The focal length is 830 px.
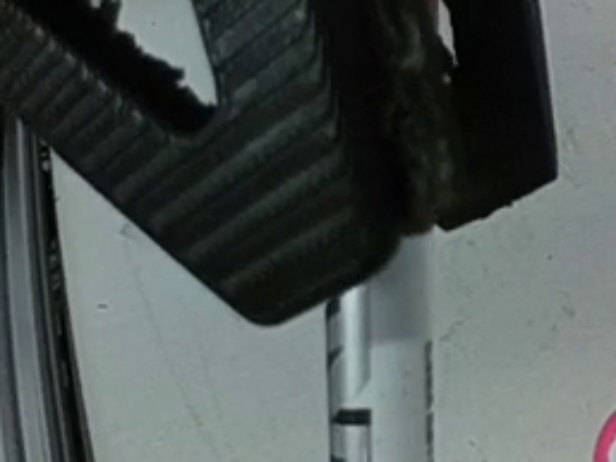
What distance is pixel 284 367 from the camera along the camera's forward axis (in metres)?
0.329

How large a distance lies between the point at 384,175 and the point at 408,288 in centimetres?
2.0

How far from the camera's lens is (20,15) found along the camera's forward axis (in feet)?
0.199

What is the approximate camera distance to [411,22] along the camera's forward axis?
58 mm

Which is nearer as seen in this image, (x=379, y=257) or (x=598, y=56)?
(x=379, y=257)

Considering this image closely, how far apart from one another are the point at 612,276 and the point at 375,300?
0.899ft

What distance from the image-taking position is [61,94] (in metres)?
0.062

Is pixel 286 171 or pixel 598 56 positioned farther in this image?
pixel 598 56

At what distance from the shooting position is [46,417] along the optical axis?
0.327 meters

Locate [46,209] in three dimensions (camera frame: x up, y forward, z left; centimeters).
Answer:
(1.0, 40.0, 13.1)

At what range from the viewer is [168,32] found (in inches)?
17.89

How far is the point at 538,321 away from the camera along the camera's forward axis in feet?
1.036

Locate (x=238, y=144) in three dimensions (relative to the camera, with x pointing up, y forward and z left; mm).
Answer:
(6, 56, 5)

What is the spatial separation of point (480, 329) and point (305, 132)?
279 mm

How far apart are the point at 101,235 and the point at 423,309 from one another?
329 mm

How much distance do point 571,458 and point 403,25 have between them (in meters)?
0.262

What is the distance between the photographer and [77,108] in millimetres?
62

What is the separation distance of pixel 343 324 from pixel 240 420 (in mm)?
257

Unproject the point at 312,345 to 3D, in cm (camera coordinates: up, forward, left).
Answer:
(-4.6, 33.2, -0.2)

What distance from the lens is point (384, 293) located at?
2.83 inches
